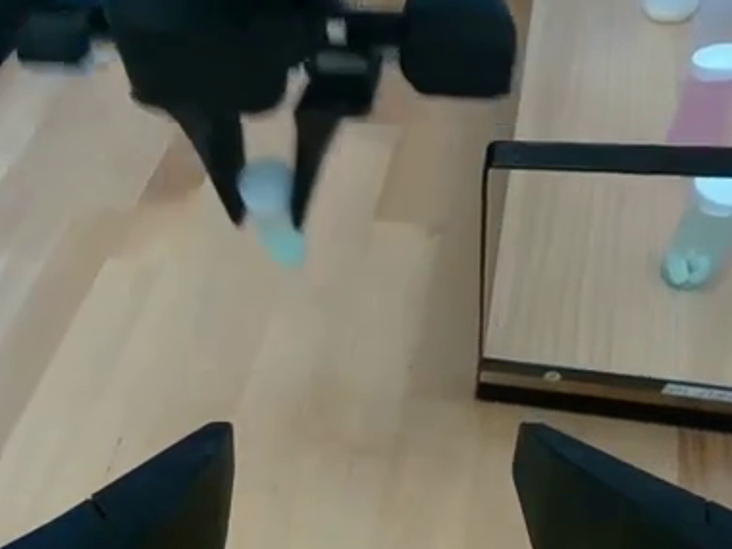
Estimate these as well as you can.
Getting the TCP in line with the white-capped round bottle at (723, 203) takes 161 mm right and 26 mm up.
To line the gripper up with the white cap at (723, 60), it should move 188 mm right and 87 mm up.
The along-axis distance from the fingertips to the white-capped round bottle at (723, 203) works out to 171 mm.
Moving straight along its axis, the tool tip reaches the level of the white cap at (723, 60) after 236 mm.
